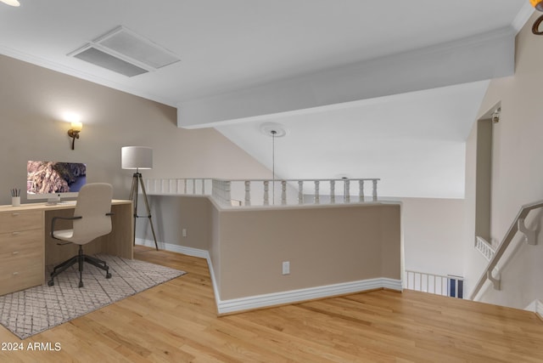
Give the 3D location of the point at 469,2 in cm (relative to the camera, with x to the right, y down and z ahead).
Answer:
(155, -140, 208)

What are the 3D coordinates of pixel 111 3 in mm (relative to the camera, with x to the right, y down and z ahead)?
(-1273, -1411, 2111)

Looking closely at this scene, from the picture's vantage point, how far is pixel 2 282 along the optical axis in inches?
95.0

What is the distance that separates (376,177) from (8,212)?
18.7ft

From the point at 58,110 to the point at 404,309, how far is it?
4.42 meters

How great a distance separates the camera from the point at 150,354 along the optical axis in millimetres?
1679

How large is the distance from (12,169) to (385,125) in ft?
16.0

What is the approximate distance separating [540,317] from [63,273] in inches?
181

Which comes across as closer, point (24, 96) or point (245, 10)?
point (245, 10)

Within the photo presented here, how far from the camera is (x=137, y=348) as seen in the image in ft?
5.66

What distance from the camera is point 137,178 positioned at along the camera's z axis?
3947 millimetres

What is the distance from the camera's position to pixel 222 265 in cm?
225

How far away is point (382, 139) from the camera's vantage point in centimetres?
448

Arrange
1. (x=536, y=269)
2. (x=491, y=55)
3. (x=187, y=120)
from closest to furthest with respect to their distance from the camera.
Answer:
1. (x=536, y=269)
2. (x=491, y=55)
3. (x=187, y=120)

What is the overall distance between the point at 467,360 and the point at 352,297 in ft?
3.30

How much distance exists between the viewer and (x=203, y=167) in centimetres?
531

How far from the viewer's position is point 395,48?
2812mm

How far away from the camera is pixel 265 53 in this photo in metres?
2.93

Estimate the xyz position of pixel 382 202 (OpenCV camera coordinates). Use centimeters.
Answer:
(115, 22, 275)

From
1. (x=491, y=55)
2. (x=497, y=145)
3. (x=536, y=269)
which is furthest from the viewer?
(x=497, y=145)

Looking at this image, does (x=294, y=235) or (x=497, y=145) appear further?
(x=497, y=145)

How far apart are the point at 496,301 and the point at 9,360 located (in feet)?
14.1

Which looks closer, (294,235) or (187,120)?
(294,235)
